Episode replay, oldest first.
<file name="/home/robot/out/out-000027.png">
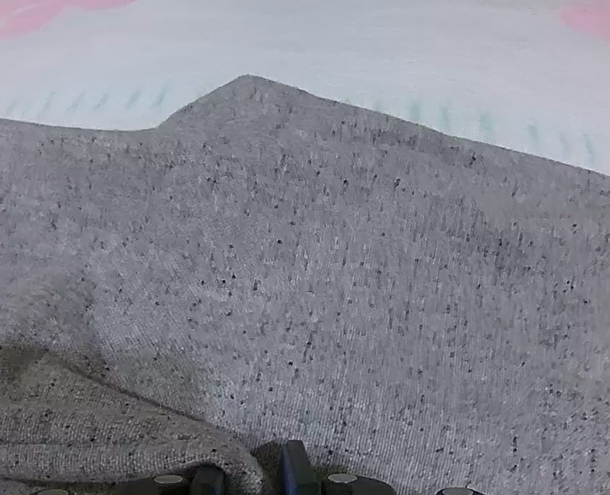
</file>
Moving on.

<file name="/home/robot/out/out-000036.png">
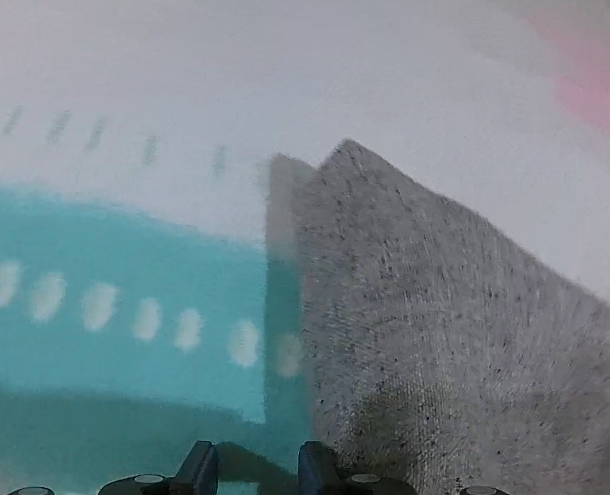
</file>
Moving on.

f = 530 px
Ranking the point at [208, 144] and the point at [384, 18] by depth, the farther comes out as the point at [384, 18].
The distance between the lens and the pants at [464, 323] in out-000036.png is 167 mm.
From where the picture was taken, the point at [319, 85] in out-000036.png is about 231 mm away.
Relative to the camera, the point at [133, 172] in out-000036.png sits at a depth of 174 mm.
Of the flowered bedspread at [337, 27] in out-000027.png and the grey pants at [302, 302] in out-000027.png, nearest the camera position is the grey pants.
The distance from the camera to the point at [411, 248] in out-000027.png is 173 mm.
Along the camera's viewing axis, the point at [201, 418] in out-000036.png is 134 mm out.
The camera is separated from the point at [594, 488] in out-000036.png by 151 mm.
